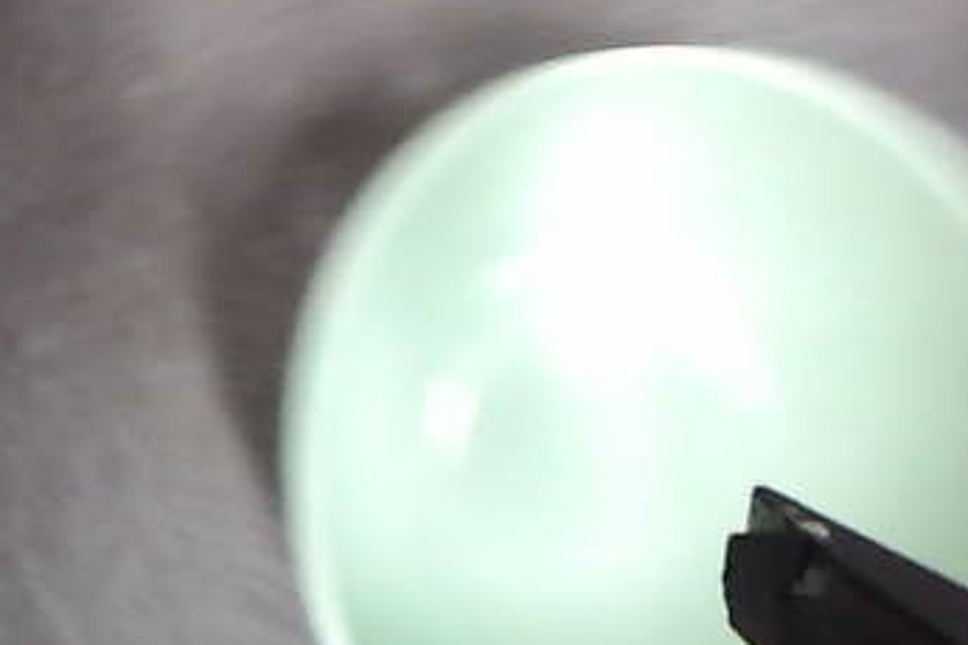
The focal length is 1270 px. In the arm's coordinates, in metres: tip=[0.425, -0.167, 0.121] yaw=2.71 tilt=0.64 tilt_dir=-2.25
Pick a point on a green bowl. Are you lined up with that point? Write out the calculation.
Green bowl: at (649, 284)
Where the gripper would land if lowered vertically: (208, 573)
Error right in the picture ≈ 0.083 m
Error up in the picture ≈ 0.054 m
Picture right, in the arm's axes = (cos(yaw), sin(yaw)) = (cos(2.71), sin(2.71)) = (-0.908, 0.418)
Picture up, in the arm's axes = (-sin(yaw), cos(yaw)) = (-0.418, -0.908)
Move = error right · picture right + error up · picture up = 0.083 · (-0.908, 0.418) + 0.054 · (-0.418, -0.908) = (-0.098, -0.014) m
Target = tip + move = (0.425, -0.167) + (-0.098, -0.014) = (0.327, -0.181) m
Length of the move = √((-0.098)² + (-0.014)²) = 0.099 m
Lined up (within 0.02 m)? 0.099 ≥ 0.02, so no
